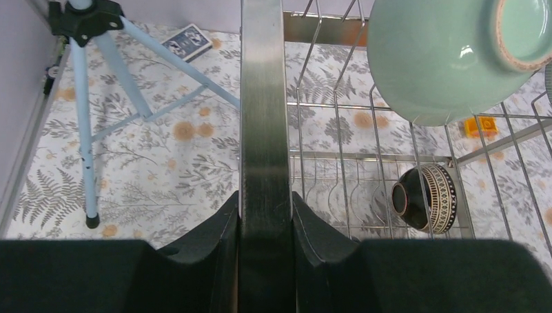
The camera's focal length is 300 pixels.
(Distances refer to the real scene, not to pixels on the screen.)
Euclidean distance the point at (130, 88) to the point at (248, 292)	41 cm
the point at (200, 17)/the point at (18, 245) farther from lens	the point at (200, 17)
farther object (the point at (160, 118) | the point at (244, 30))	the point at (160, 118)
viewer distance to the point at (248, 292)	10 cm
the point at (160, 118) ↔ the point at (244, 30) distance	47 cm
